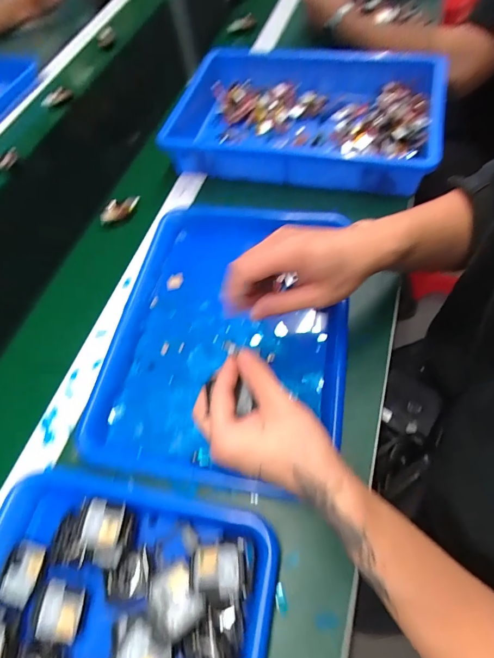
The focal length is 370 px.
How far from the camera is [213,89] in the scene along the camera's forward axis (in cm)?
60.0

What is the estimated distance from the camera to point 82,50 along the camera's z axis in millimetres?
729

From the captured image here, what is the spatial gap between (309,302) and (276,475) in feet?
0.456

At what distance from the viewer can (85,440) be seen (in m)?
0.360

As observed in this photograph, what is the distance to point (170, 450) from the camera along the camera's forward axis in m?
0.362

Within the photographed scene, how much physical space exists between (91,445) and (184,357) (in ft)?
0.421

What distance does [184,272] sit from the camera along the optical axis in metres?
0.472

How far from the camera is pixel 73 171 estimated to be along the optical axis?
2.982 ft

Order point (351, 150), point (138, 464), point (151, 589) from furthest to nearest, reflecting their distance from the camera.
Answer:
1. point (351, 150)
2. point (138, 464)
3. point (151, 589)

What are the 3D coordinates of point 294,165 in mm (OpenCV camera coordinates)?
(62, -215, 491)

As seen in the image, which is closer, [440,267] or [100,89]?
[440,267]

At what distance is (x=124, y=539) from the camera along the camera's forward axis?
1.059 ft

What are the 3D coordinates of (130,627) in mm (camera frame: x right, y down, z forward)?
(-90, 231, 290)

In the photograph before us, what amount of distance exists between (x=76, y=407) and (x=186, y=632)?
23.5 centimetres

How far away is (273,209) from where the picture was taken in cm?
47.8

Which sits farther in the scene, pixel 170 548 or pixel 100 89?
pixel 100 89

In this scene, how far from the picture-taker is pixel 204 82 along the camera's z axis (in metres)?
0.587

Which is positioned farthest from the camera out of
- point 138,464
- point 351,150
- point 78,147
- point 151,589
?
point 78,147

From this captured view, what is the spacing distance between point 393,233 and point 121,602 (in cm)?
38.2

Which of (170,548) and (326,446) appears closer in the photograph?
(326,446)

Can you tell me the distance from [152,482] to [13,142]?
2.546 feet

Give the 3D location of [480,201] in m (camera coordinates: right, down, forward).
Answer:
(0.223, -0.122, 0.357)

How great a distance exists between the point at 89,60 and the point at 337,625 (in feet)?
3.341
